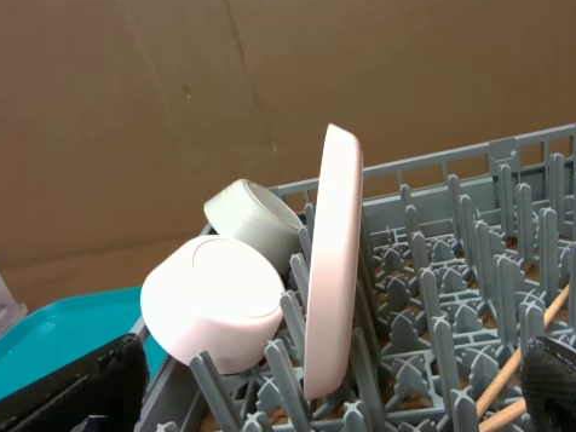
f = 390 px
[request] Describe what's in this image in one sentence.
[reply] A grey plastic dish rack holds two upside-down pale cups or bowls and an upright pale pink dish, with thin wooden sticks at the right, a turquoise item at the left and a brown surface behind.
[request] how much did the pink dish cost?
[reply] Can't tell its price from a photo.
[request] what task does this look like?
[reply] Loading or unloading a dish rack
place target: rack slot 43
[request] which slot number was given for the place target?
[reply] Rack slot 43
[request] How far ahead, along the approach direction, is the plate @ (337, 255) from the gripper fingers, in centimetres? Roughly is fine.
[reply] 9
